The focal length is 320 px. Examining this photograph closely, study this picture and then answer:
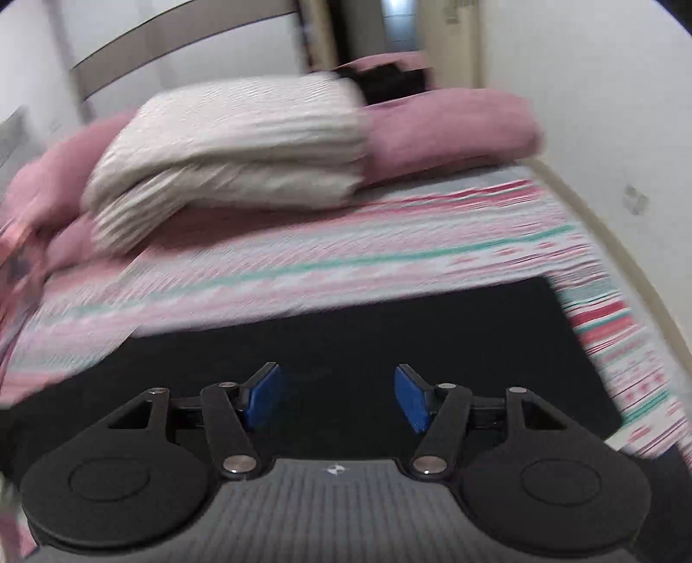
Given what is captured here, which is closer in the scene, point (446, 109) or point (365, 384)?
point (365, 384)

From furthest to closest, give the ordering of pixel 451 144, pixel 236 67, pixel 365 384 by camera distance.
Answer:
pixel 236 67, pixel 451 144, pixel 365 384

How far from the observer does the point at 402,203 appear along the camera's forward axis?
1.766 feet

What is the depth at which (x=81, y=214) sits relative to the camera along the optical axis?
63.2 cm

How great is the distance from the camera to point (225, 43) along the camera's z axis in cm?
139.8

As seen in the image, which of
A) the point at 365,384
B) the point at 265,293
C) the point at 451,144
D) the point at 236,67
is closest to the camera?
the point at 365,384

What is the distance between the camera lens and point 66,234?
616 mm

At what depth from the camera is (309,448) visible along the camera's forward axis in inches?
11.46

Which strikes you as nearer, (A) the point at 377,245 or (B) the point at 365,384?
(B) the point at 365,384

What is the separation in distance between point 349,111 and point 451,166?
0.225 meters

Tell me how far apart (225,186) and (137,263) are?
0.250 metres

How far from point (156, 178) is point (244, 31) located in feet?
5.372

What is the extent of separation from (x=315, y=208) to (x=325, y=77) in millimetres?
344

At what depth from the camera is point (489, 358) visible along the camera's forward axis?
319 mm

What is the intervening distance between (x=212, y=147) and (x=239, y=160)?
0.173ft

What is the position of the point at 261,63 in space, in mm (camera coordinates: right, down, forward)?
(-472, -1420, 1547)

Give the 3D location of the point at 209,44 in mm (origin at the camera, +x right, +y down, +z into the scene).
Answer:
(-783, -1522, 1384)

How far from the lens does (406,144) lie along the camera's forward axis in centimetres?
53.4

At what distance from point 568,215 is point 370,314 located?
37.9cm

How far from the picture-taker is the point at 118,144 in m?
0.483

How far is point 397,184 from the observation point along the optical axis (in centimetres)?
58.1

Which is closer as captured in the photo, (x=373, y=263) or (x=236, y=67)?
(x=373, y=263)

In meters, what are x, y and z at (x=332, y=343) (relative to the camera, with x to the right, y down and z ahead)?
(-0.006, 0.055, 0.368)
